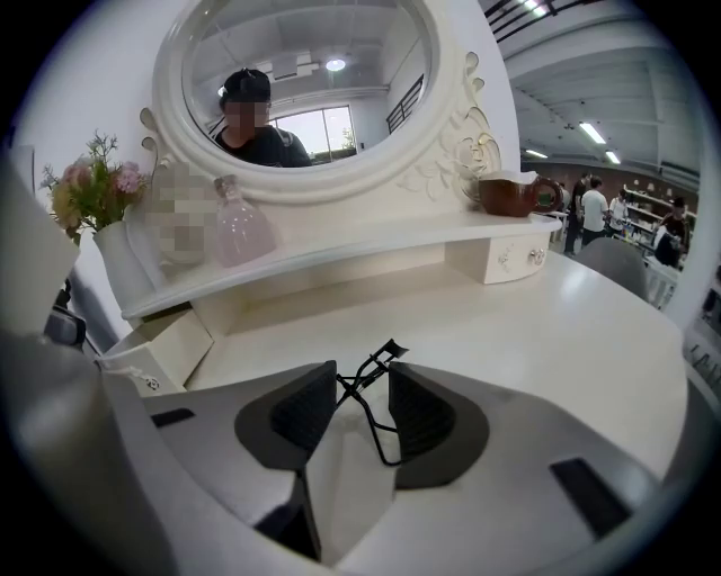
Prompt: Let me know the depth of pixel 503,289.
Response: 20.6cm.

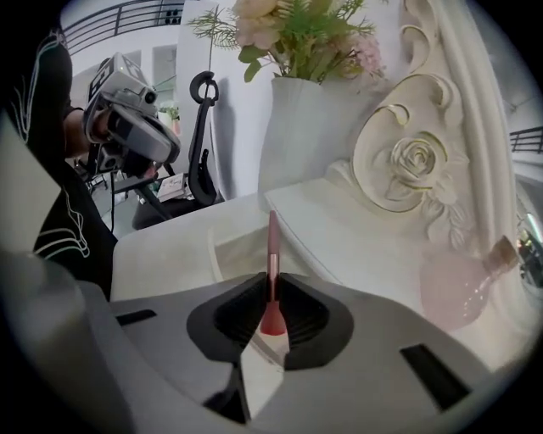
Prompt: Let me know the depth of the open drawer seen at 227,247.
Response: 14.2cm.

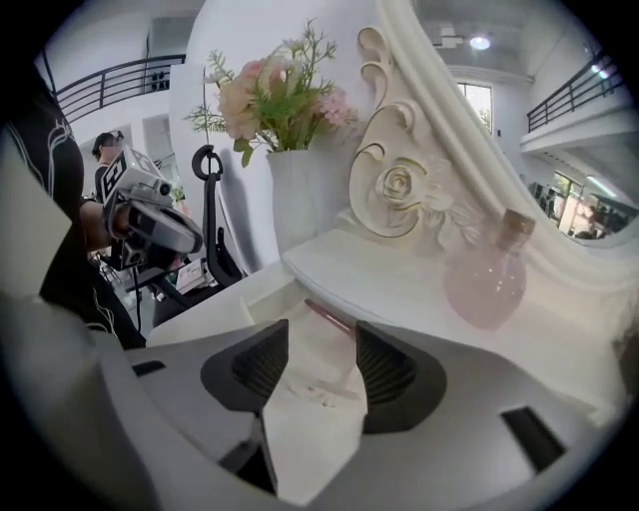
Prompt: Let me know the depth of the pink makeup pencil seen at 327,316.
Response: 21.7cm.

